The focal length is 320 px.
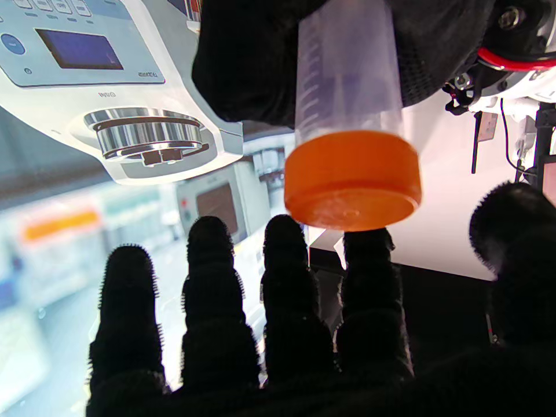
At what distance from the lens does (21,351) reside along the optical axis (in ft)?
1.623

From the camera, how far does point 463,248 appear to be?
3.563 meters

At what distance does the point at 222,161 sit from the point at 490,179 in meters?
3.255

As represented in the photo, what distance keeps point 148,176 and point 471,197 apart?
139.66 inches

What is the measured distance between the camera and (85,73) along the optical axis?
586 mm

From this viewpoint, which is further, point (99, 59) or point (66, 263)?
point (99, 59)

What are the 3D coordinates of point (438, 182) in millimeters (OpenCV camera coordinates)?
(1795, -294, 3460)

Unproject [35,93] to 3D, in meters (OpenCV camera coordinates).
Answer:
(-0.387, -0.184, 0.516)

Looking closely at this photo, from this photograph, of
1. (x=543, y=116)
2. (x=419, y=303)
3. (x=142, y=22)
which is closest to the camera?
(x=142, y=22)

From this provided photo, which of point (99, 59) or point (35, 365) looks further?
point (99, 59)

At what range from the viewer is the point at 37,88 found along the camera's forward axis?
0.519 m

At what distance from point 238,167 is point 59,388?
72.6 cm

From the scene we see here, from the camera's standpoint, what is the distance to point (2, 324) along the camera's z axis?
0.477 m

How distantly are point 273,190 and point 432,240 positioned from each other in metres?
3.090

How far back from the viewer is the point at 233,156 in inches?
40.59

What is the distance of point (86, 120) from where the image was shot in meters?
0.586

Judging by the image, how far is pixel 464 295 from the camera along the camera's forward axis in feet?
11.610

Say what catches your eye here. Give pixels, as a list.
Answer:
- orange screw cap (352, 179)
